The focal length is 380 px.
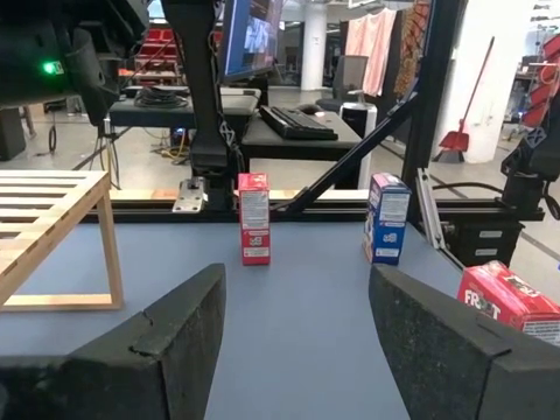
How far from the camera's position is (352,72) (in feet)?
16.276

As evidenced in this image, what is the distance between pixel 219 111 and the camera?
0.593 metres

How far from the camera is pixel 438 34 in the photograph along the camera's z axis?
0.615 meters

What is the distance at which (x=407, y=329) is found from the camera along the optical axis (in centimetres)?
8.4

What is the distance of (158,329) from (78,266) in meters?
0.536

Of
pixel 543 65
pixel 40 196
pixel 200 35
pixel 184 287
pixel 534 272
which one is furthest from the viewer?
pixel 543 65

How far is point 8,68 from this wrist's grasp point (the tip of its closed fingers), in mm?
205

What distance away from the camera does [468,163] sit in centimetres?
407.5

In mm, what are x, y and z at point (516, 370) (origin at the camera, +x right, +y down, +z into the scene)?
(33, 23, 54)

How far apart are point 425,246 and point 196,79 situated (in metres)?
0.453

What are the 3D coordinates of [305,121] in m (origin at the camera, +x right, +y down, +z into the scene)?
(0.075, -0.271, 1.172)

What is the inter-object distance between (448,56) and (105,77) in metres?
0.572

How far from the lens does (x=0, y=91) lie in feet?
0.679

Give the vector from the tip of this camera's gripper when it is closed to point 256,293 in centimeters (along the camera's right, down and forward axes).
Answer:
(-3.8, 9.0, 38.6)

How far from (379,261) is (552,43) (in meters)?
5.457

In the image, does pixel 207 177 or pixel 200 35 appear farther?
pixel 207 177

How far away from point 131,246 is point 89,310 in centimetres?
16.2

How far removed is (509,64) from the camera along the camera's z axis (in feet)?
12.406

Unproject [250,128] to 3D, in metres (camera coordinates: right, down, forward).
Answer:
(-0.096, -0.256, 1.194)

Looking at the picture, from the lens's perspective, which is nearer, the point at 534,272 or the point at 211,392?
the point at 211,392

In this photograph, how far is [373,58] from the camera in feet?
15.565

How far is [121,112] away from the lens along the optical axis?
103.7 centimetres

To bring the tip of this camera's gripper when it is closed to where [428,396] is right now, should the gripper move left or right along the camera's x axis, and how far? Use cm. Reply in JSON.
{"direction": "right", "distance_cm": 2.4}

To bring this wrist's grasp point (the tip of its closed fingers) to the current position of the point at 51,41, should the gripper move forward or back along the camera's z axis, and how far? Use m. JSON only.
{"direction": "forward", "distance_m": 0.093}

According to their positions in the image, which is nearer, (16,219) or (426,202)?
(16,219)

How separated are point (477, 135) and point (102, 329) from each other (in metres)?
4.390

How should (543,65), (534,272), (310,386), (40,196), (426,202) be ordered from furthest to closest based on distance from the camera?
(543,65) → (534,272) → (426,202) → (310,386) → (40,196)
